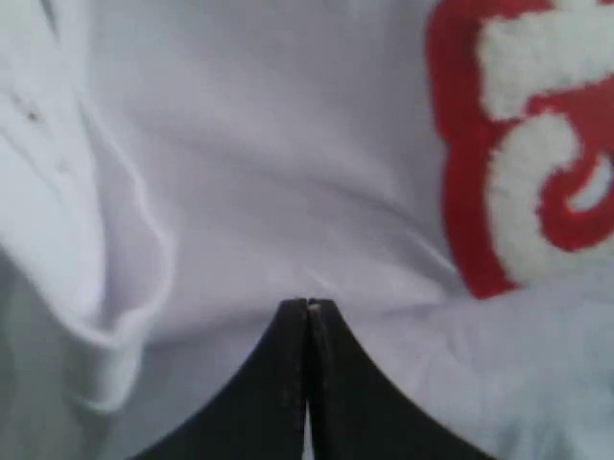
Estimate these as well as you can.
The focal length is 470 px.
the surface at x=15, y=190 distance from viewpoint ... 5.1 inches
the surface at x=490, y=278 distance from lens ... 6.9 inches
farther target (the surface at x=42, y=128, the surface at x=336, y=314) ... The surface at x=42, y=128
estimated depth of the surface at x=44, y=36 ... 5.1 inches
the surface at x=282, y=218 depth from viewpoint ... 6.0 inches
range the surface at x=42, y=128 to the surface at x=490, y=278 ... 6.1 inches
